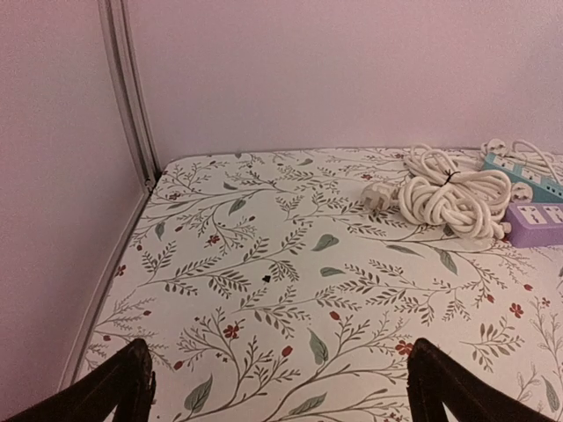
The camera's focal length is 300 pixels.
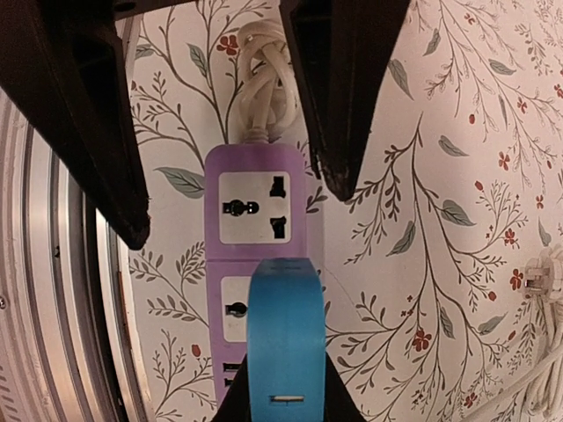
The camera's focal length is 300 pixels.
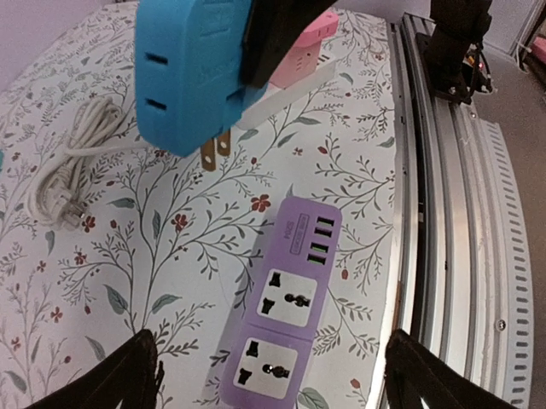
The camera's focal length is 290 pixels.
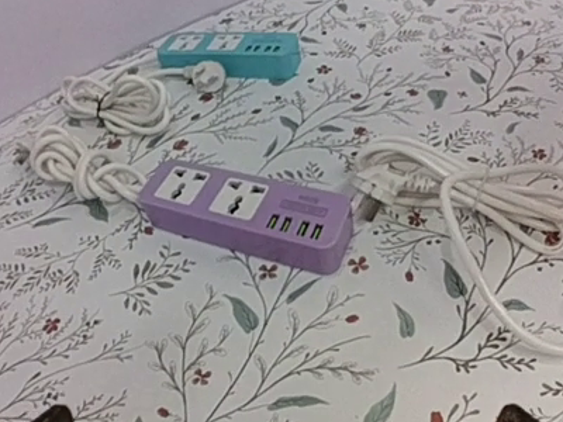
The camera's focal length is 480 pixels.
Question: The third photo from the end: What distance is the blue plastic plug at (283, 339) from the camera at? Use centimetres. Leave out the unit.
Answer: 5.9

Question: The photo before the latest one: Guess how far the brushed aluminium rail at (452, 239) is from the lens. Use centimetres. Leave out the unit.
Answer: 23.7

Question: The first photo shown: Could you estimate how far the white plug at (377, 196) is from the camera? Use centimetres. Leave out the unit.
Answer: 32.2

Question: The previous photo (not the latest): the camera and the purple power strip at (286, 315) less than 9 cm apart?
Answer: No

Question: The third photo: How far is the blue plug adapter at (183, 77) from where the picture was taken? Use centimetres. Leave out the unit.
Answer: 5.9

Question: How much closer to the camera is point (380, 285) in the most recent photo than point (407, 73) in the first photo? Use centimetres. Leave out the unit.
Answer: 8.3

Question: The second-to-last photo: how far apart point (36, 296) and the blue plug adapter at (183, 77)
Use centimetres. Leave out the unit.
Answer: 27.5

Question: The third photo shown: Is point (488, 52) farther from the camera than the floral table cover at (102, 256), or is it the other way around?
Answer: point (488, 52)

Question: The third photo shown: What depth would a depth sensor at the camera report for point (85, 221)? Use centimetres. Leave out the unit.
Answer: 24.5

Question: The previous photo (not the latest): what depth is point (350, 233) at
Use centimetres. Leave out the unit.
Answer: 24.2

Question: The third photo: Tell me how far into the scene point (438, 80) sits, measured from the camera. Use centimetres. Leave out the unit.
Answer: 35.1

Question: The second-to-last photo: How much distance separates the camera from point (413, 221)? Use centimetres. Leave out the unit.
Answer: 26.0

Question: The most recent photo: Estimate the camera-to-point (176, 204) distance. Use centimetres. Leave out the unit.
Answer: 34.4

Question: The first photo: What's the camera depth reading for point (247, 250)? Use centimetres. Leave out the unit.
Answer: 29.8

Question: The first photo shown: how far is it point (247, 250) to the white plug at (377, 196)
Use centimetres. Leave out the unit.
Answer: 15.5

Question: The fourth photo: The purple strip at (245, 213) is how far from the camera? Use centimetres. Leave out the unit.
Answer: 33.0

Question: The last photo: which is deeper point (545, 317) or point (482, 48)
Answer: point (482, 48)

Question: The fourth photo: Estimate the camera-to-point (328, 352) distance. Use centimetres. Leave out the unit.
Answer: 28.6

